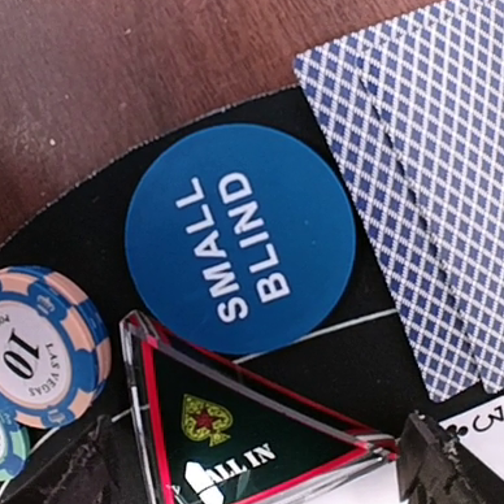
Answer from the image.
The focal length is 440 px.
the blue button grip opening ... 4.8 cm
